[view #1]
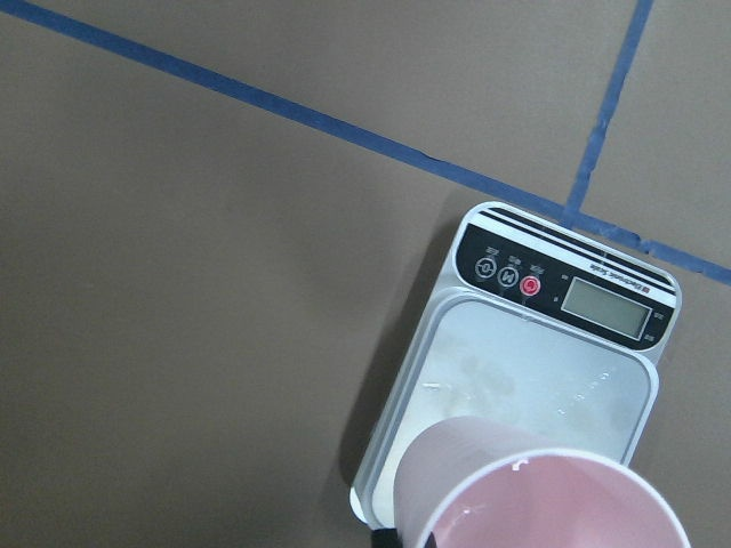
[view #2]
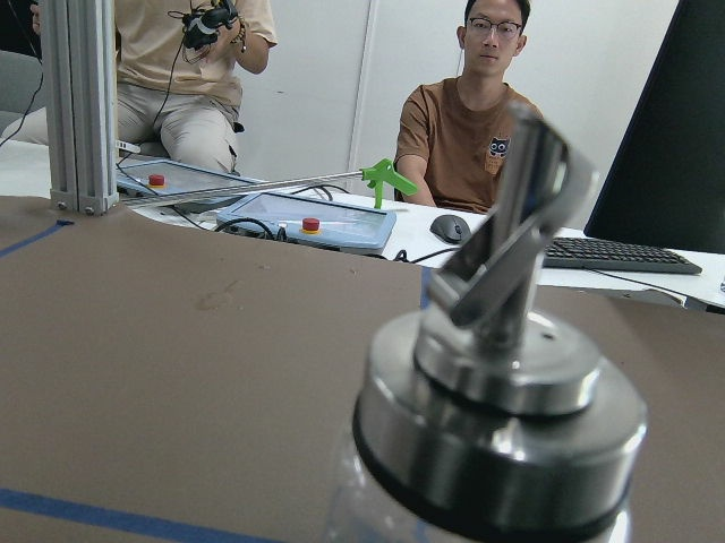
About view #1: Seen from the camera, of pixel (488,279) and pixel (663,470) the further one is pixel (663,470).
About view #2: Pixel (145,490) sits 263 millimeters from the camera.
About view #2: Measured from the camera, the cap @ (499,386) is 84 millimeters away.
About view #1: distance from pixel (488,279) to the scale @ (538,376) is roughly 62 millimeters
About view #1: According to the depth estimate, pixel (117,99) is 289 millimeters from the camera.
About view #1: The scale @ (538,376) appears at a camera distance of 300 millimeters.
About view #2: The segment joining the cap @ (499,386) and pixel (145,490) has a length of 241 millimeters.
